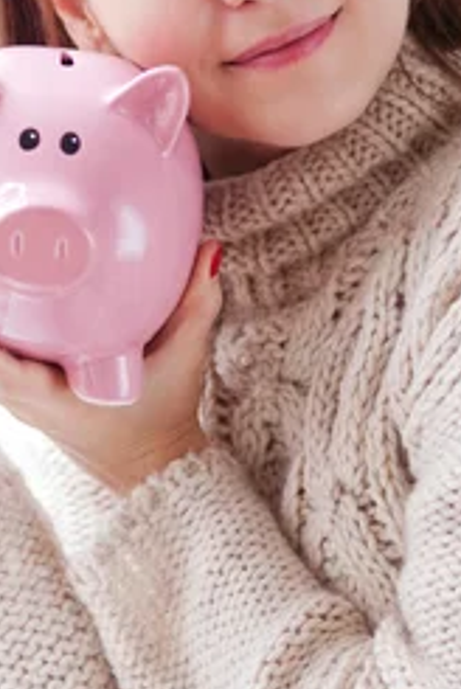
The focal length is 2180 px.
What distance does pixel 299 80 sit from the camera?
3.52ft

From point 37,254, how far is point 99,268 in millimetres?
31

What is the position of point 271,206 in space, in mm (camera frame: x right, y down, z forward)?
(21, -73, 1148)

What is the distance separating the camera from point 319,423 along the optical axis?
113 cm

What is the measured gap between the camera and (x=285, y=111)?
108 centimetres

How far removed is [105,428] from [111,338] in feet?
0.36

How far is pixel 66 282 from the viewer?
98 centimetres

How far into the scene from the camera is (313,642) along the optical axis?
1.07 m

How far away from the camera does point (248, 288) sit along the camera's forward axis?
1.18 meters

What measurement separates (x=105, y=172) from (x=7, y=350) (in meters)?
0.11

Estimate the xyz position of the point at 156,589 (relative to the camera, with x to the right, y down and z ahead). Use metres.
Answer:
(-0.04, 0.13, 1.13)

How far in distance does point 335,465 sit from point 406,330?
3.5 inches

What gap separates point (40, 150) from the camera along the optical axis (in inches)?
38.6

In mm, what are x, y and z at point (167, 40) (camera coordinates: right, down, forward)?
(-31, -151, 1080)

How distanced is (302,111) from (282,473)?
0.70 feet

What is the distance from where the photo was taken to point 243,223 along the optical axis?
3.80 ft

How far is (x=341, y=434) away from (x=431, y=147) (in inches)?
6.4

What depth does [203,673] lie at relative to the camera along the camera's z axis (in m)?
1.10
